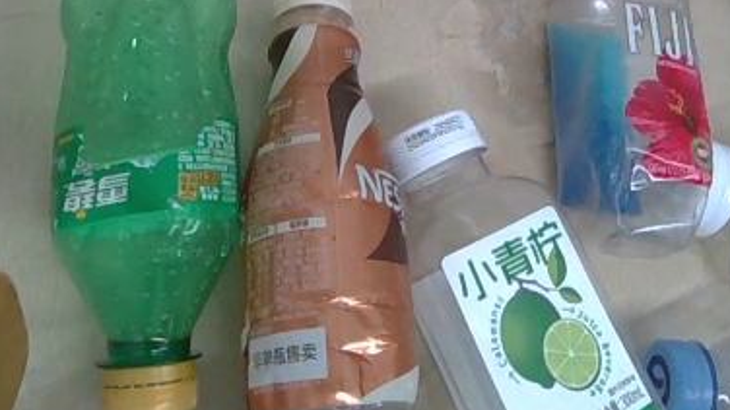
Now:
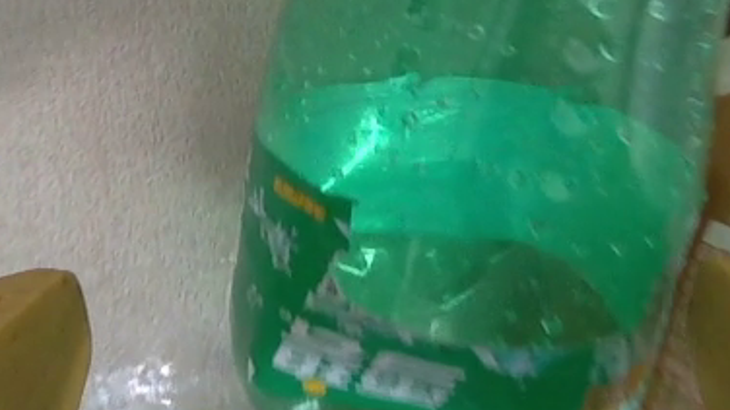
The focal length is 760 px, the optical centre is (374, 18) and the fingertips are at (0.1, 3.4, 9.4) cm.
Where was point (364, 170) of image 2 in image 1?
[85, 113]
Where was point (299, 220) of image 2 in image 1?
[67, 146]
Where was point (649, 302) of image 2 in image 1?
[198, 139]
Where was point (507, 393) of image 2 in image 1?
[146, 176]
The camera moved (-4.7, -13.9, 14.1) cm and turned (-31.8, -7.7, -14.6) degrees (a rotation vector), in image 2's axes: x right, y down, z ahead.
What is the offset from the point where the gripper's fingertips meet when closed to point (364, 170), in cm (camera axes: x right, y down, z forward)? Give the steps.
Match in image 1: (85, 113)
Lens distortion: small
Corrected for the turn = (85, 113) rotated by (31.8, 7.7, 14.6) degrees = (214, -394)
Parallax in y = -394 − 170 = -564 px
Pixels from centre = -394 − 18 = -412 px
Depth = (focal length × move down − pixels from centre × move ahead) ÷ parallax = (760 × (-13.9) − (-412) × 14.1) ÷ (-564) = (-10564 − (-5809.2)) ÷ (-564) = -4754.8 ÷ (-564) = 8.4 cm
Right of the camera = (x − centre x) × depth ÷ focal length = (364 − 374) × 8.4 ÷ 760 = -0.1 cm
Down from the camera = (y − centre y) × depth ÷ focal length = (170 − 18) × 8.4 ÷ 760 = 1.7 cm
Offset = (right, down, depth) − fingertips = (-0.1, 1.7, 8.4) − (0.1, 3.4, 9.4) = (-0.2, -1.7, -1.0) cm
If I closed now, would that point be between the fingertips? no
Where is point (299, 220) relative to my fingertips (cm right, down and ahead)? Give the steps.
Match in image 1: (67, 146)
Lens distortion: small
Corrected for the turn = (67, 146) rotated by (31.8, 7.7, 14.6) degrees = (193, -360)
Parallax in y = -360 − 220 = -580 px
Pixels from centre = -360 − 18 = -378 px
Depth = (focal length × move down − pixels from centre × move ahead) ÷ parallax = (760 × (-13.9) − (-378) × 14.1) ÷ (-580) = (-10564 − (-5329.8)) ÷ (-580) = -5234.2 ÷ (-580) = 9.0 cm
Right of the camera = (x − centre x) × depth ÷ focal length = (299 − 374) × 9.0 ÷ 760 = -0.9 cm
Down from the camera = (y − centre y) × depth ÷ focal length = (220 − 18) × 9.0 ÷ 760 = 2.4 cm
Offset = (right, down, depth) − fingertips = (-0.9, 2.4, 9.0) − (0.1, 3.4, 9.4) = (-1.0, -1.0, -0.4) cm
If I closed now, would that point be between the fingertips? maybe
